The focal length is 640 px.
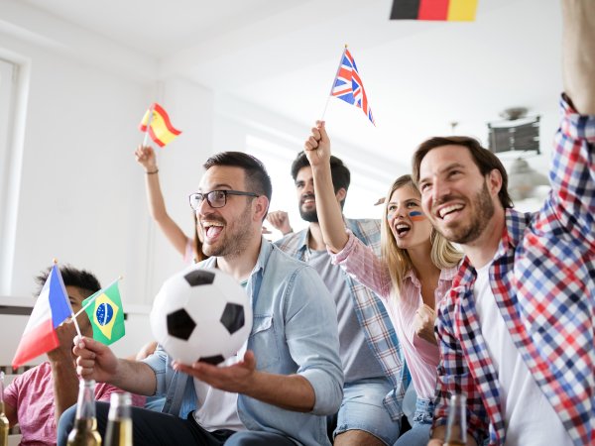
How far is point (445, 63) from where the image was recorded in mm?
5133

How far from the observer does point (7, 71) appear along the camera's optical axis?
4.26 meters

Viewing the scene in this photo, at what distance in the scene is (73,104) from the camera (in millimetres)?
4527

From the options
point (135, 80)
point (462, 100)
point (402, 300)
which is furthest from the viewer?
point (462, 100)

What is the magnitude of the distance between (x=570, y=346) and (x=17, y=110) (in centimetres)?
394

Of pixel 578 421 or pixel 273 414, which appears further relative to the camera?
pixel 273 414

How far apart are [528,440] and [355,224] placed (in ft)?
4.77

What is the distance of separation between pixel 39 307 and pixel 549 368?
1367 mm

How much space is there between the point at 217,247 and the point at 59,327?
60cm

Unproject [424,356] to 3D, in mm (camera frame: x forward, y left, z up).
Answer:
(2053, -412, -431)

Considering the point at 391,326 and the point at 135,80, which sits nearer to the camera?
the point at 391,326

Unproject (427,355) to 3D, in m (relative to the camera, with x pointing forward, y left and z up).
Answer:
(2.04, -0.42, -0.43)

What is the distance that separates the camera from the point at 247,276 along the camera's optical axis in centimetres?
204

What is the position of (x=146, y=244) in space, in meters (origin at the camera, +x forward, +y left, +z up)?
(4.80, 1.14, -0.16)

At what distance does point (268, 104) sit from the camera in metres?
5.93

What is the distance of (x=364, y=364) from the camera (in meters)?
2.50

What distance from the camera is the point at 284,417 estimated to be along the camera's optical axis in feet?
5.77

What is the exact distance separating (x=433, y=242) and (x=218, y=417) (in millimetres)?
952

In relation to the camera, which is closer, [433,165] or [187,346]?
[187,346]

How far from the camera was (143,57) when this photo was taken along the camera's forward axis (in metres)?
4.83

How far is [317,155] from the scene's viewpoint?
7.20 feet

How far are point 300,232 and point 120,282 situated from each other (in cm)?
236

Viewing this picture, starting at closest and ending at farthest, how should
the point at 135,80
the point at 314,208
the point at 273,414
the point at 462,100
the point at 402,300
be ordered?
the point at 273,414 → the point at 402,300 → the point at 314,208 → the point at 135,80 → the point at 462,100
